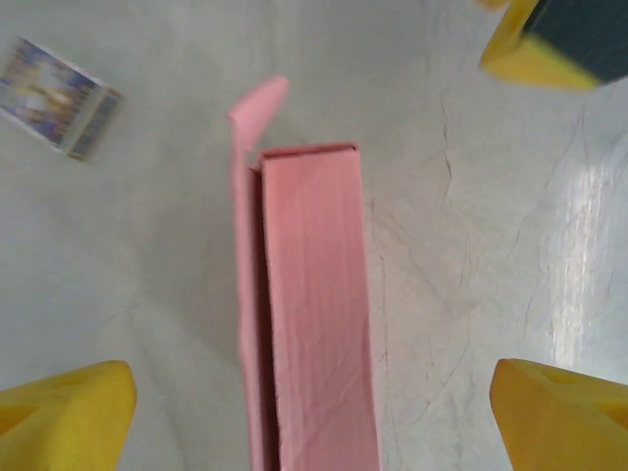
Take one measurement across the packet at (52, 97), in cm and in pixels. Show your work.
Real size ≈ 5.9 cm
Endpoints: (31, 133), (73, 63)
Size in the image = sqrt((73 - 31)^2 + (133 - 63)^2) = 82 px
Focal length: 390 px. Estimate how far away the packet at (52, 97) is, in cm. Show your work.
Distance from the camera = focal length * real size / size in the image = 390 * 5.9 / 82 = 28.1 cm
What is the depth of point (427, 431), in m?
0.237
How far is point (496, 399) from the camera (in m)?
0.092
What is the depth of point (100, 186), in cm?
28.4
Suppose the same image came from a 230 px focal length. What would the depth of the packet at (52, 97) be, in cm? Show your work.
Distance from the camera = focal length * real size / size in the image = 230 * 5.9 / 82 = 16.5 cm
